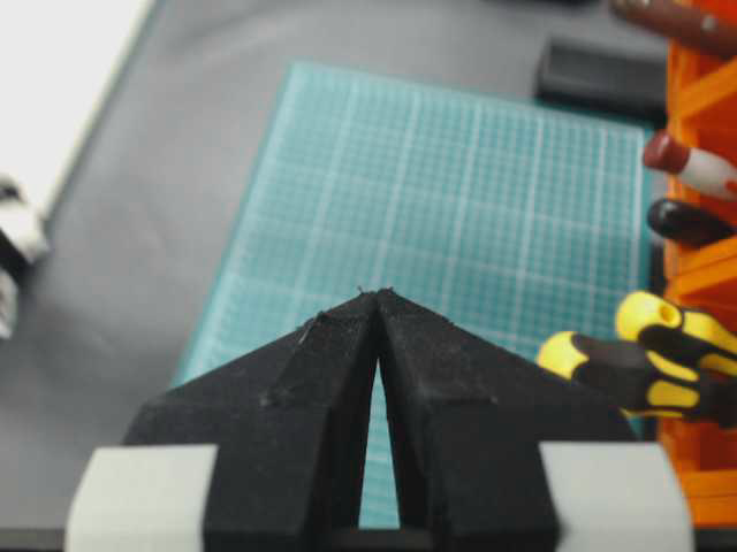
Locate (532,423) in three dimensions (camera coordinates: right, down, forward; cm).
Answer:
(1.8, 1.5, 8.2)

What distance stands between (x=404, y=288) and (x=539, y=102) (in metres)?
0.18

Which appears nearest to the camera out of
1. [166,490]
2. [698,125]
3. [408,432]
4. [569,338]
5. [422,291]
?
[166,490]

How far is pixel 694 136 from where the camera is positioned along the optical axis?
0.37 meters

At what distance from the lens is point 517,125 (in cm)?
54.4

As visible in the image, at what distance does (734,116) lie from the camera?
0.36m

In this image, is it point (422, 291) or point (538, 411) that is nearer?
point (538, 411)

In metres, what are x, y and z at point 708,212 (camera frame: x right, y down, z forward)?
(0.155, -0.034, 0.336)

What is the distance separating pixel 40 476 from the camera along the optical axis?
0.44 meters

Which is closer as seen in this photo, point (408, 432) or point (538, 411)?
point (538, 411)

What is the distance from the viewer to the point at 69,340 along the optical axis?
1.534 ft

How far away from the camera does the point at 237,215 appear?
0.51 m

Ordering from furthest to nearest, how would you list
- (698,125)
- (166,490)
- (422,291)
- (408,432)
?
(422,291) → (698,125) → (408,432) → (166,490)

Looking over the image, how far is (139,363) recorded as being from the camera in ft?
1.52

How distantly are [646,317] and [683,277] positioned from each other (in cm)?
5.3

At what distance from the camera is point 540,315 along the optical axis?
0.49m

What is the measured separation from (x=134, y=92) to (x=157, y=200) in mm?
94

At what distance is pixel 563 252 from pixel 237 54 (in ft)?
0.92

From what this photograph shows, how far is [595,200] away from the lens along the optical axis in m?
0.52

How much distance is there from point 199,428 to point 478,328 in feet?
1.35

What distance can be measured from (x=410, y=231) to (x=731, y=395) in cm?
25.3

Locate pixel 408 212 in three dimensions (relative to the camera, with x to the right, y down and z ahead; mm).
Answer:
(30, -51, 513)

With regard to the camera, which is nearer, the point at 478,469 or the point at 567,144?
the point at 478,469
